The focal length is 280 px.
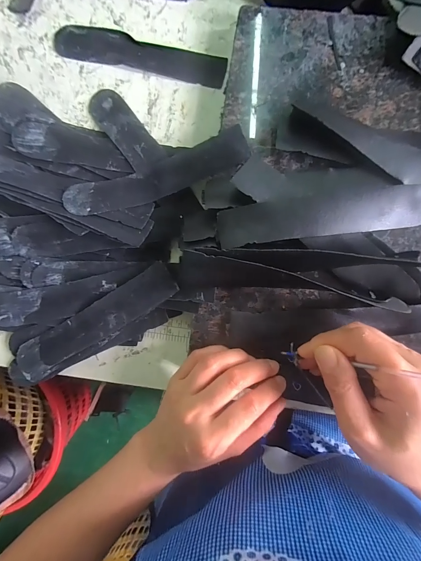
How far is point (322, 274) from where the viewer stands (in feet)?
0.846

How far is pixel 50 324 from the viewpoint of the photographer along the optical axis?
286mm

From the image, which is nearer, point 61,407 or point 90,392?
point 61,407

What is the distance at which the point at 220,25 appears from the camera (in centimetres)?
28.4

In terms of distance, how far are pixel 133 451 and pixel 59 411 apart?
700mm

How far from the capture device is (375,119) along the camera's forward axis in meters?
0.254

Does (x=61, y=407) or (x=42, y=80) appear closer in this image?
(x=42, y=80)

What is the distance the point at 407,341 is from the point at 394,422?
0.101 meters

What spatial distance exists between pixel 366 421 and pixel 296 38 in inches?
12.93

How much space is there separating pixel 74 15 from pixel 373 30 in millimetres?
301

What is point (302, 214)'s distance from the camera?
231mm

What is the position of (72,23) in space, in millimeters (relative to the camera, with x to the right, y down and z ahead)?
(-147, -272, 293)

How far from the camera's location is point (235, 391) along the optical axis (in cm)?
21.3

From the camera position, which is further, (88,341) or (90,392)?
(90,392)

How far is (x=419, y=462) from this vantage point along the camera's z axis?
0.180 m

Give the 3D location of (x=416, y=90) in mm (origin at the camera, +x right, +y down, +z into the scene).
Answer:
(187, -172, 251)

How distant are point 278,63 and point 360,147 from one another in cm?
11.2

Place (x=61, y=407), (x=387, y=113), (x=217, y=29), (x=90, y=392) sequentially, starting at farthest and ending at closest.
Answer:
(x=90, y=392) → (x=61, y=407) → (x=217, y=29) → (x=387, y=113)

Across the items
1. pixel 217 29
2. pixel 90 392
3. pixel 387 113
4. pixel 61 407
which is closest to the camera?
pixel 387 113

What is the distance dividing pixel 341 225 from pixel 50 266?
27.9 centimetres

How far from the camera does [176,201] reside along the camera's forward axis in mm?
287

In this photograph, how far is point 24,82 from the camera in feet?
0.967

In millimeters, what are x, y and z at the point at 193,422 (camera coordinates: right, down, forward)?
(-13, 110, 215)
